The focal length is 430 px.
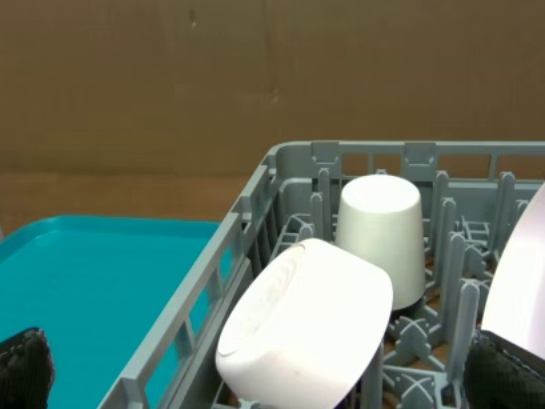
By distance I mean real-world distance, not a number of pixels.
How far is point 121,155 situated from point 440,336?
0.55m

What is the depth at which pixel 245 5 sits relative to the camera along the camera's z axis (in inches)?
21.27

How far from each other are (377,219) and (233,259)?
4.48 inches

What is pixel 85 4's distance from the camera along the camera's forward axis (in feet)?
1.92

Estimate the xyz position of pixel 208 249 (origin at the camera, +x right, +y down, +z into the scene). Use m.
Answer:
(-0.044, 0.031, 0.292)

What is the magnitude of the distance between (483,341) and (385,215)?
0.702 feet

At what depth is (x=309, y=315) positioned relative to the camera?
22.1 cm

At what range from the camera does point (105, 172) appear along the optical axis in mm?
720

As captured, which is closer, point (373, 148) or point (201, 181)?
point (373, 148)

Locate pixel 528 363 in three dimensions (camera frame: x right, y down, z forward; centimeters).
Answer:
(4.5, 2.8, 7.8)

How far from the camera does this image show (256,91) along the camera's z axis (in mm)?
592

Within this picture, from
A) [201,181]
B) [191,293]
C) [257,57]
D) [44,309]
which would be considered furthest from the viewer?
[201,181]

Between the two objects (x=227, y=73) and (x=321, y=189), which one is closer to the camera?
(x=321, y=189)

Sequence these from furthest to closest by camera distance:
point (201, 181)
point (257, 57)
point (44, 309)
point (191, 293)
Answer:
point (201, 181), point (257, 57), point (44, 309), point (191, 293)

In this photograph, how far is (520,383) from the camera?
78 mm

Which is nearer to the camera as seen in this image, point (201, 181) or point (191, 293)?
point (191, 293)

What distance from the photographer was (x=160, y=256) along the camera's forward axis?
0.47 metres

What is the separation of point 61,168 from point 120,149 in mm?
134

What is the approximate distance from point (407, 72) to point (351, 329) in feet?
1.36

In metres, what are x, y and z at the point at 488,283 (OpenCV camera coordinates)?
(0.184, 0.067, 0.376)

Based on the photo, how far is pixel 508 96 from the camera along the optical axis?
1.731ft

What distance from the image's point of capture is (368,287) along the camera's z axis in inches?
9.37

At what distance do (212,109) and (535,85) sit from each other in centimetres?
41.0
